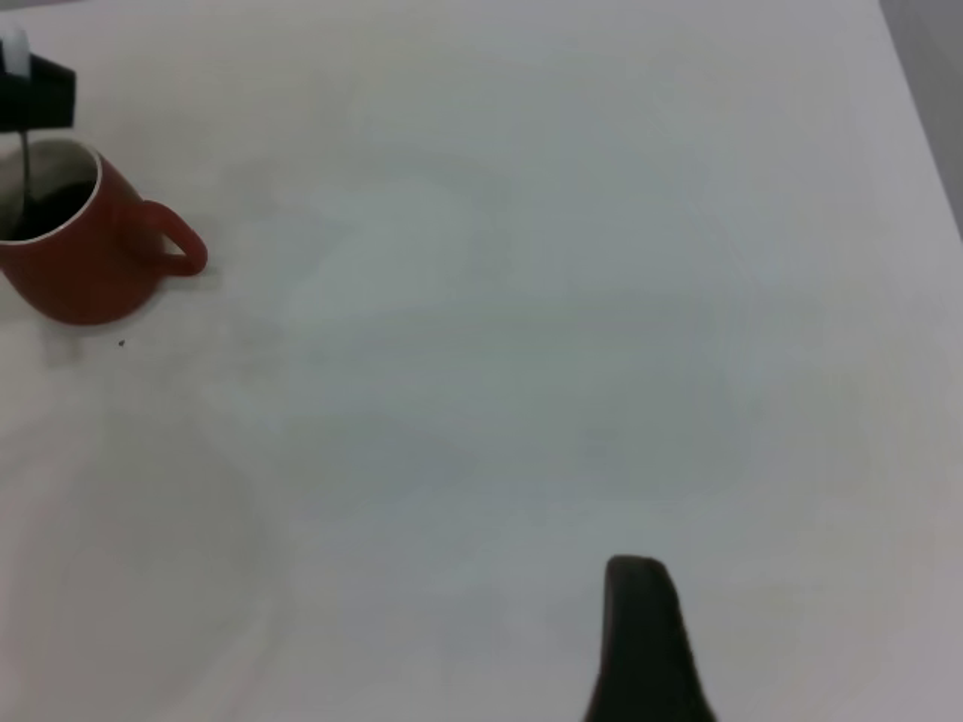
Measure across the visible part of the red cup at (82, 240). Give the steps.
Physical span ≈ 9.7 cm
Edge pixels: (31, 305), (127, 183)
Apparent span = √((127 − 31)² + (305 − 183)²) = 155 px
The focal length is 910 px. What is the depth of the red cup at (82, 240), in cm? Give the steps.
Distance = focal length × physical span / apparent span = 910 × 9.7 / 155 = 56.9 cm
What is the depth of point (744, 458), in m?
0.510
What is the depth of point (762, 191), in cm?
59.6
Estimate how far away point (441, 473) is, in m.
0.523
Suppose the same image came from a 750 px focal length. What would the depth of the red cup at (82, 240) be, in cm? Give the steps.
Distance = focal length × physical span / apparent span = 750 × 9.7 / 155 = 46.9 cm
